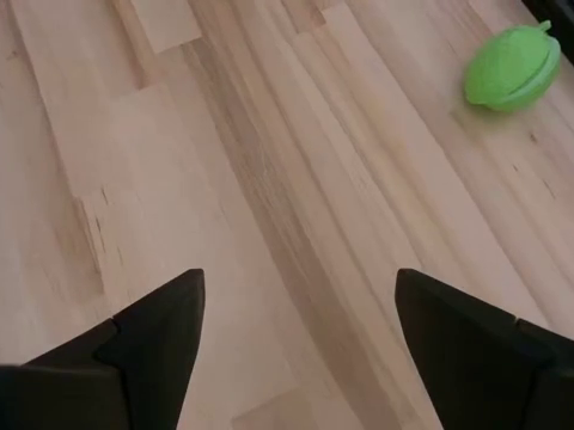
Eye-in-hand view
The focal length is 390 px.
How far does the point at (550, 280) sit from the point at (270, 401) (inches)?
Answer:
approx. 7.8 inches
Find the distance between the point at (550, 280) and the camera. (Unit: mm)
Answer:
approx. 262 millimetres
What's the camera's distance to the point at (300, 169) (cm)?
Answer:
approx. 27.9 centimetres
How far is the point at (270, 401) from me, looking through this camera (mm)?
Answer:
approx. 234 millimetres
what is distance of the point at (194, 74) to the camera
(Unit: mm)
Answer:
approx. 300 millimetres
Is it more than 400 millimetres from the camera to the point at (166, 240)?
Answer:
no
